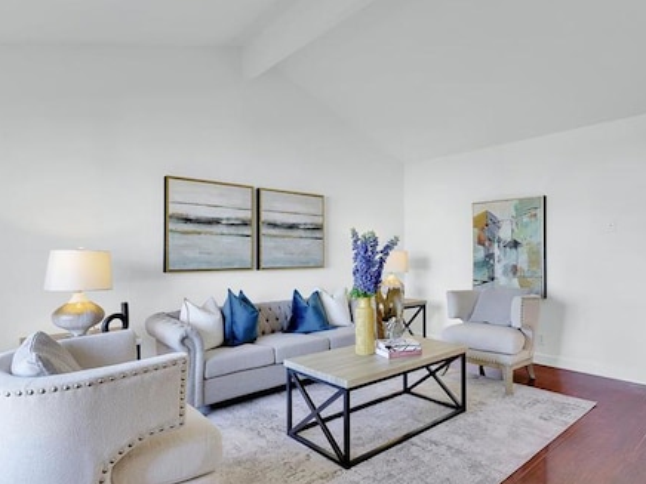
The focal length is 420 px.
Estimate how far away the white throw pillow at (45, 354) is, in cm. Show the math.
Edges: (10, 370), (77, 362)
Physical span ≈ 26.0 cm
Span in the image = √((77 − 10)² + (370 − 362)²) = 67 px
Distance from the camera = focal length × physical span ÷ span in the image = 420 × 26.0 ÷ 67 = 163.0 cm
